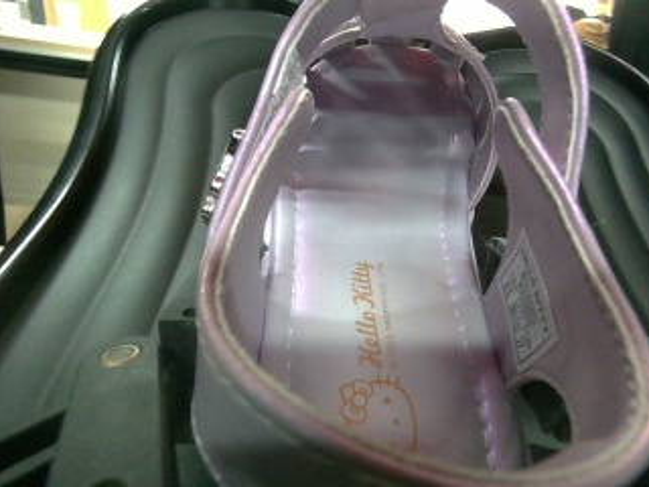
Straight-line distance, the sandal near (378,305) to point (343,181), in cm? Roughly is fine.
4
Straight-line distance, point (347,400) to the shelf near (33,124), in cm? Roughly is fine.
131
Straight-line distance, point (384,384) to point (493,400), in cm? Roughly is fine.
2
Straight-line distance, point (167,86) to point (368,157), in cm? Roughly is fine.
11
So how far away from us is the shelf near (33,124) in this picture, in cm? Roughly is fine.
111
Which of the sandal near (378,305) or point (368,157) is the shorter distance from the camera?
sandal near (378,305)
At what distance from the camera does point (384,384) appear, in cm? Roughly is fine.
8
